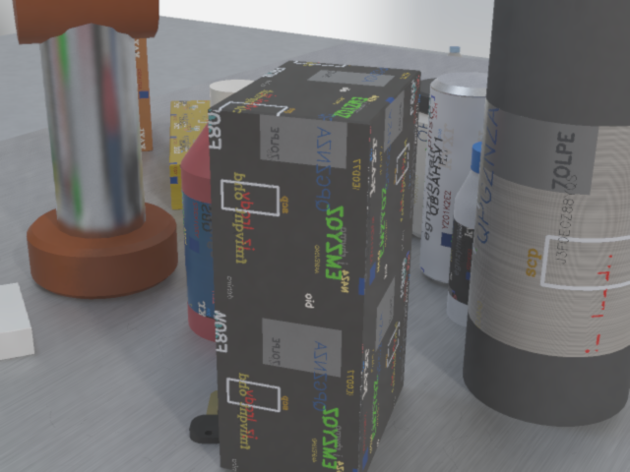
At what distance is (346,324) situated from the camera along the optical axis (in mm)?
373

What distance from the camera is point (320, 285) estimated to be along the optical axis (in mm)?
370

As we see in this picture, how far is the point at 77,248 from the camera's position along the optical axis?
56.8 cm

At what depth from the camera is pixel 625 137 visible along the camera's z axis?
400mm

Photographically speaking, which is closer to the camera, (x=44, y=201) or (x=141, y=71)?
(x=44, y=201)

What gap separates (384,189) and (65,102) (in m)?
0.26

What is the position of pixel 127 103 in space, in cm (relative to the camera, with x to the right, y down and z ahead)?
(-11.6, -8.2, 56.5)

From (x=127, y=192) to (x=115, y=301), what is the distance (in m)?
0.07

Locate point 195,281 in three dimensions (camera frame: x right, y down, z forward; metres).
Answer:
(-0.069, 0.026, 0.525)

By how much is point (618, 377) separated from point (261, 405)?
0.602ft

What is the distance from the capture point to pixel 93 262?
567mm

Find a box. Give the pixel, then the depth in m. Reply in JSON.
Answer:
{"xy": [311, 263], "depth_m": 0.368}

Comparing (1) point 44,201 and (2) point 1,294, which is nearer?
(2) point 1,294

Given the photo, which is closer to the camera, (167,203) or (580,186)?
(580,186)

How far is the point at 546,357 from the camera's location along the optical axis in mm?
443

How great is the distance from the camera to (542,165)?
41.1cm

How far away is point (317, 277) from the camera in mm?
369
